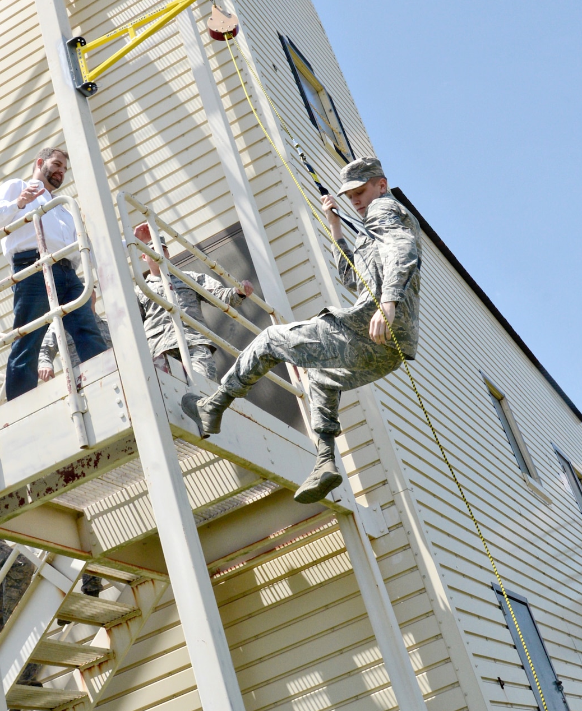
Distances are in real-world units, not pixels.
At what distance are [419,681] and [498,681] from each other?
0.88m

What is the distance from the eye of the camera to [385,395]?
8.12 metres

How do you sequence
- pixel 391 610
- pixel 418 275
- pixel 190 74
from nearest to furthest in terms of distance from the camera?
pixel 418 275 < pixel 391 610 < pixel 190 74

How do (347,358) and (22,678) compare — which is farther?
(22,678)

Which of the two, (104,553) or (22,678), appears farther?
(22,678)

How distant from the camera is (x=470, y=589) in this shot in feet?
25.4

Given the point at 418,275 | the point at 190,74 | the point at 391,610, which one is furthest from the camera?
the point at 190,74

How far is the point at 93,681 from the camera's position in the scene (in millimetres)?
6940

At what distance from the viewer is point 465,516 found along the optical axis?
359 inches

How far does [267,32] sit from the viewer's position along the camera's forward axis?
33.3 feet

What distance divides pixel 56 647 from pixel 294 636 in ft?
5.64

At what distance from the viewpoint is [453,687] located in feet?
21.7

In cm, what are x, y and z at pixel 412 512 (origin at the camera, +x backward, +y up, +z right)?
(-713, -115, 89)

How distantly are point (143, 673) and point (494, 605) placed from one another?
10.2 ft

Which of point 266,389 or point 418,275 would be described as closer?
point 418,275

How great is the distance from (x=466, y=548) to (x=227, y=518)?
100 inches

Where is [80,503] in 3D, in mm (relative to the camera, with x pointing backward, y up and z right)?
(-5964, -920, -1313)

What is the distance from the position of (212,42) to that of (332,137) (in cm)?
251

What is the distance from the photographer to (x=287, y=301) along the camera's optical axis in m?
7.70

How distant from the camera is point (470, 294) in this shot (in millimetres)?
15986

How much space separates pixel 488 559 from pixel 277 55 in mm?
5533

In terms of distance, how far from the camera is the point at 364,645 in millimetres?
6777

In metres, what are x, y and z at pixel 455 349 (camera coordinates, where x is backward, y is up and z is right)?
(-12.98, 0.08, 2.20)
